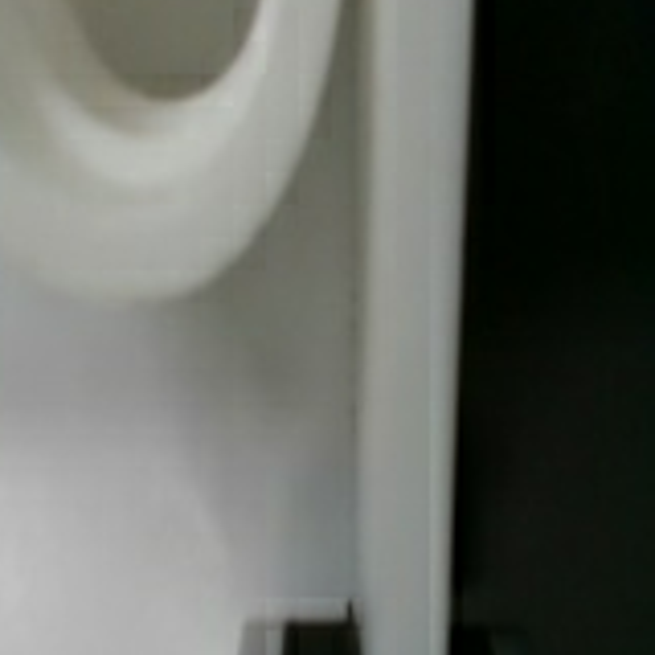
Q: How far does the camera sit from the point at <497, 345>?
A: 8.6 cm
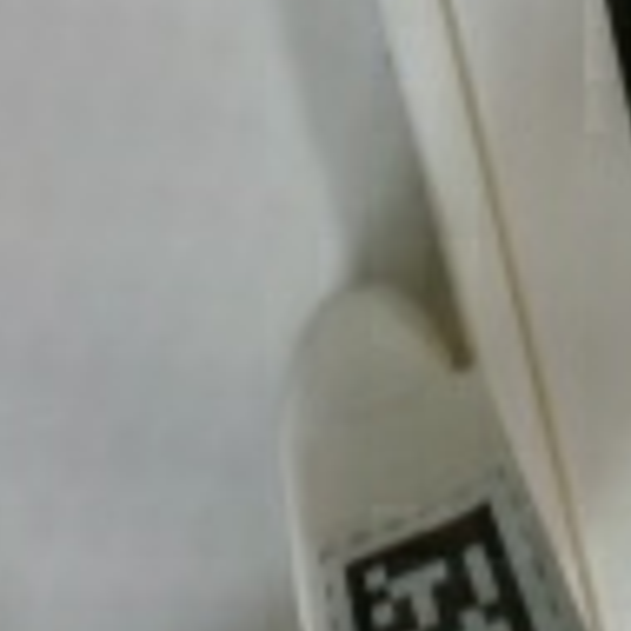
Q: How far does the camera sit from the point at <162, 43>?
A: 17.4 cm
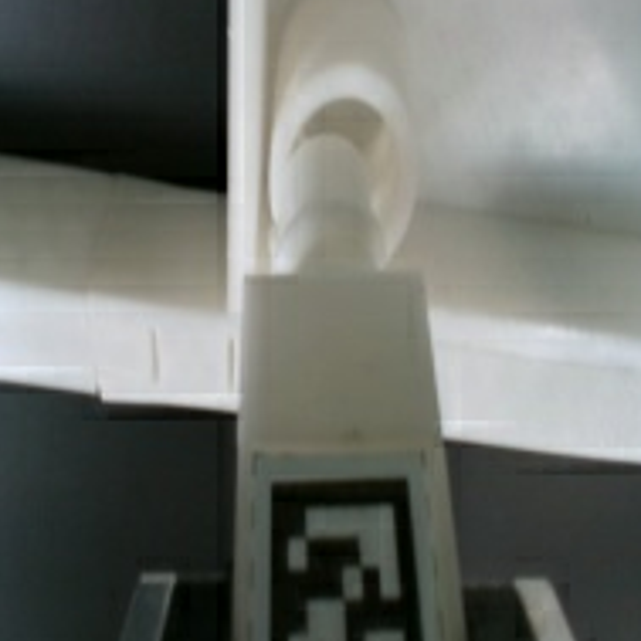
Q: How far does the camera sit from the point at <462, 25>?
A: 13.5 cm
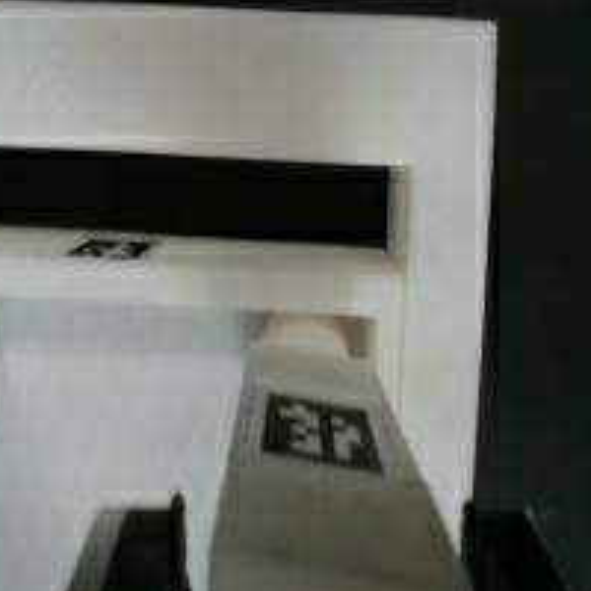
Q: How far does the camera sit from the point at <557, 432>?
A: 15.7 cm
